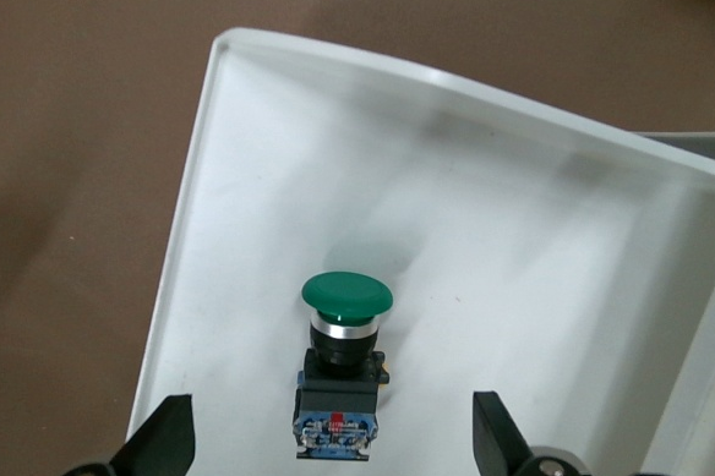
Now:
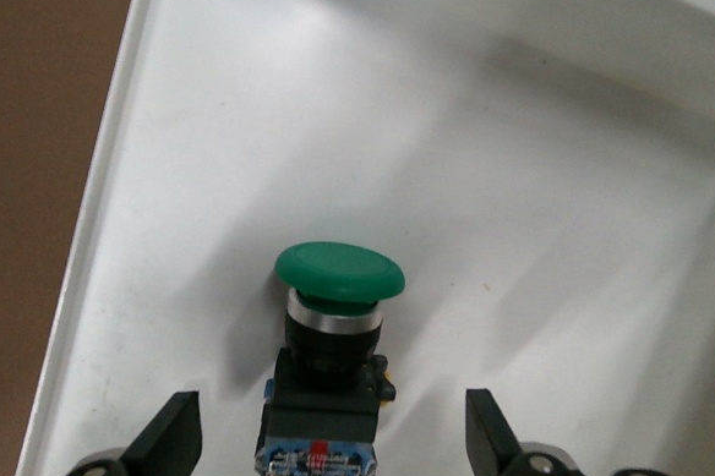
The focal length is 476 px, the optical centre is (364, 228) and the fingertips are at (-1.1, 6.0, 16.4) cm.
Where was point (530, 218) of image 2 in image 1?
[488, 248]
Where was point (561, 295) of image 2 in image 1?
[514, 304]
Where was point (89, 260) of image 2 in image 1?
[171, 291]
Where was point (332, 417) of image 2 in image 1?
[345, 396]
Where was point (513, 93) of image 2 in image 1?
[470, 158]
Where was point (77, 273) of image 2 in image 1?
[163, 301]
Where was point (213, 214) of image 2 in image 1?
[256, 254]
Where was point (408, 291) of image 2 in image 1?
[398, 304]
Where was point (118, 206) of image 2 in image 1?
[188, 252]
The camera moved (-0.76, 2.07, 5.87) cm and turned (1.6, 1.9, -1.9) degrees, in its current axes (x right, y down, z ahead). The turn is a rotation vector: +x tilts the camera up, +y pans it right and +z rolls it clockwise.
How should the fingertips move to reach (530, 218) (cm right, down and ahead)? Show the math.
Same point in image 1: (488, 248)
Lens distortion: small
Without the rotation = (488, 248) rotated by (-1.6, -1.9, 1.9) degrees = (471, 265)
Parallax in x = 471 - 530 = -59 px
Pixels from centre = 471 - 364 = 107 px
Depth = (focal length · move right - pixels from centre · move ahead) / parallax = (476 · (-0.76) - 107 · 5.87) / (-59) = (-361.76 - 628.09) / (-59) = -989.85 / (-59) = 16.8 cm
Right of the camera = (x - centre x) · depth / focal length = (530 - 364) · 16.8 / 476 = 5.9 cm
Down from the camera = (y - centre y) · depth / focal length = (218 - 228) · 16.8 / 476 = -0.4 cm
From the fingertips = (right, down, depth) - fingertips = (5.9, -0.4, 16.8) - (-1.1, 6.0, 16.4) = (7.0, -6.4, 0.4) cm
Between the fingers? no
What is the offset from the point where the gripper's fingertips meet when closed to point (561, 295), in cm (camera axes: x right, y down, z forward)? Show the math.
Same point in image 1: (514, 304)
Lens distortion: small
Without the rotation = (514, 304) rotated by (-1.6, -1.9, 1.9) degrees = (495, 322)
Parallax in x = 495 - 561 = -66 px
Pixels from centre = 495 - 364 = 131 px
Depth = (focal length · move right - pixels from centre · move ahead) / parallax = (476 · (-0.76) - 131 · 5.87) / (-66) = (-361.76 - 768.97) / (-66) = -1130.73 / (-66) = 17.1 cm
Right of the camera = (x - centre x) · depth / focal length = (561 - 364) · 17.1 / 476 = 7.1 cm
Down from the camera = (y - centre y) · depth / focal length = (295 - 228) · 17.1 / 476 = 2.4 cm
From the fingertips = (right, down, depth) - fingertips = (7.1, 2.4, 17.1) - (-1.1, 6.0, 16.4) = (8.2, -3.6, 0.7) cm
Between the fingers? no
